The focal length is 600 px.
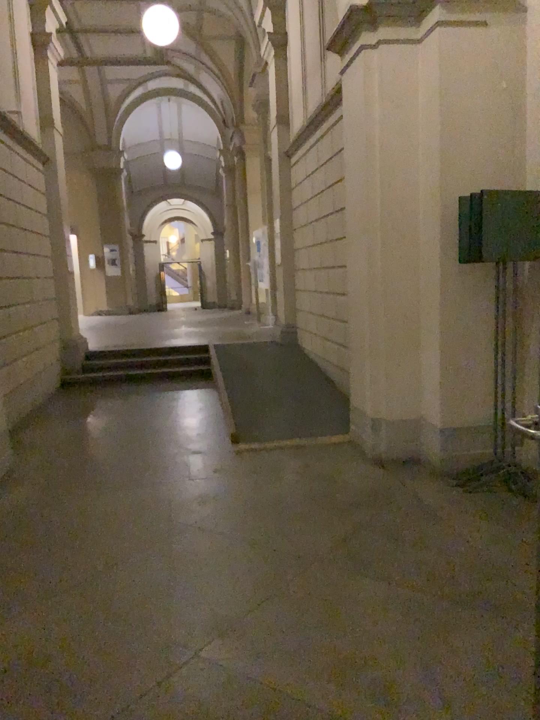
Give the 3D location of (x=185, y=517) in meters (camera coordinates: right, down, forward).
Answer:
(-0.48, 0.96, 3.47)

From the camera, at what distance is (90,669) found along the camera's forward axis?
2.16 meters

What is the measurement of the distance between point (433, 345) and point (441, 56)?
1.83 m

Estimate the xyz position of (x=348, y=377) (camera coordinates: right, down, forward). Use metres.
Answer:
(0.62, 0.19, 4.66)

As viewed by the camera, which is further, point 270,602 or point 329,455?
point 329,455

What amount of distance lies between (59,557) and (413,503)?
6.53 feet

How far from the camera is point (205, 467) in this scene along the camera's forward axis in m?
4.36

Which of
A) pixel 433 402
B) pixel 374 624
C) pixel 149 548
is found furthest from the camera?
pixel 433 402

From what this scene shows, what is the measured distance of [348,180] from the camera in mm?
4203

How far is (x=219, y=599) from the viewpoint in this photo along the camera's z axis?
102 inches

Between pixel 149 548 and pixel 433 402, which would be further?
pixel 433 402

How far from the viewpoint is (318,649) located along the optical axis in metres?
2.23

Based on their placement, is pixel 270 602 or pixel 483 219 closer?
pixel 270 602

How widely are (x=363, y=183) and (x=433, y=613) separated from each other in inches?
111

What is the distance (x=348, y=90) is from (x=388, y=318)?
159 cm

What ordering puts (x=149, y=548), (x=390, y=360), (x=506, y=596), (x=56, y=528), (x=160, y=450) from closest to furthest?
(x=506, y=596) → (x=149, y=548) → (x=56, y=528) → (x=390, y=360) → (x=160, y=450)

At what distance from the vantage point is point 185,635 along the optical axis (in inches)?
92.0

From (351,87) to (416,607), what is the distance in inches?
130

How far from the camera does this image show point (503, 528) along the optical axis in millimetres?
3172

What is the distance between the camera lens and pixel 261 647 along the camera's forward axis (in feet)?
7.40

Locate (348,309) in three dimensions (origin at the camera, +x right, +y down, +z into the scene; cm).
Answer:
(59, -32, 447)

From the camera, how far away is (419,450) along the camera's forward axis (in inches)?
167

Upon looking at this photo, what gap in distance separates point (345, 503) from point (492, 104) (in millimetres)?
2638
